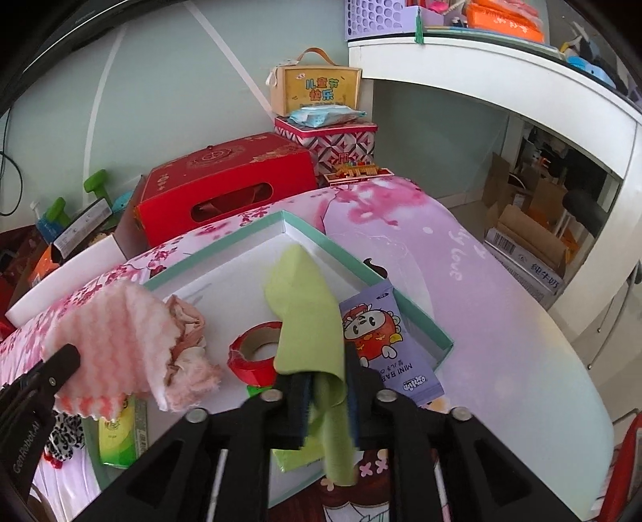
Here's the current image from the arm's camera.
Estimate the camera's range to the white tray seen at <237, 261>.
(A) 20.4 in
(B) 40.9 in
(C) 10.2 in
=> (C) 10.2 in
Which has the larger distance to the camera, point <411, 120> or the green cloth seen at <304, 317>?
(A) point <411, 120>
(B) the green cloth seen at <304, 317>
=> (A) point <411, 120>
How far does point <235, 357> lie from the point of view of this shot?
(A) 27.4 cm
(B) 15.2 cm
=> (B) 15.2 cm
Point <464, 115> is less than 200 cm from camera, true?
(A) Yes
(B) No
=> (A) Yes
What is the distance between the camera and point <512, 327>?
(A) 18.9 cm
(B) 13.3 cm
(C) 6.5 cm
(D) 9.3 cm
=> (A) 18.9 cm
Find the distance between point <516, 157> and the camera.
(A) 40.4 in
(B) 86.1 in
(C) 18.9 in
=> (A) 40.4 in
